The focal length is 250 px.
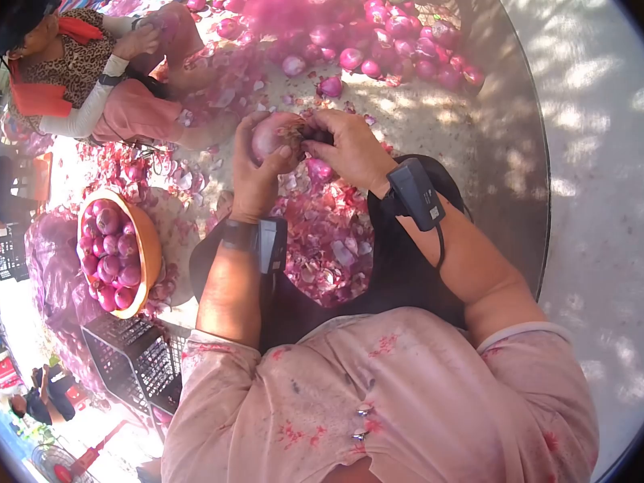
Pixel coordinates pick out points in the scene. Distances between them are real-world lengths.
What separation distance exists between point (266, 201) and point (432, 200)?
0.631 feet

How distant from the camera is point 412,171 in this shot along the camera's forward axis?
8.19 inches

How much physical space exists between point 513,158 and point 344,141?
624 millimetres

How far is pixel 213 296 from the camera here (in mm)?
304

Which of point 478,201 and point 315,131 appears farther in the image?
point 478,201

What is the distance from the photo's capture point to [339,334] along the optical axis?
0.33 metres

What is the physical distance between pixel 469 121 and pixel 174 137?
100.7 cm

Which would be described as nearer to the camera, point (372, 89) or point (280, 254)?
point (280, 254)

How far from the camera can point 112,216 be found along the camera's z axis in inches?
25.20

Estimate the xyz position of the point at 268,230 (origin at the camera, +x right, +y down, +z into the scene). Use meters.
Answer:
(-0.062, -0.013, 0.285)

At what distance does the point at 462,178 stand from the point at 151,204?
1.21 m

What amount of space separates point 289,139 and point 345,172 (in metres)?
0.08

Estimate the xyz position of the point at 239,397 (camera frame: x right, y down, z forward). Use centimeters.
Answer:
(-8.9, 17.3, 22.1)

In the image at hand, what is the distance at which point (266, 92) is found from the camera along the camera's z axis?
74.0 centimetres

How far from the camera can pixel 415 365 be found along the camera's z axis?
0.20 m

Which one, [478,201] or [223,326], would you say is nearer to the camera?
[223,326]

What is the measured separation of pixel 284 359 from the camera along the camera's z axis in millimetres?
274

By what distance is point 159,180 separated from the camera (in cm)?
81.6

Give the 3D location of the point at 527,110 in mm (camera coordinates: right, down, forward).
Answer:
(575, -357, 433)

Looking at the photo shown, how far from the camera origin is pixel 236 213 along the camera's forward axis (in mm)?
299

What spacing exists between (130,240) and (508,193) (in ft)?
3.94
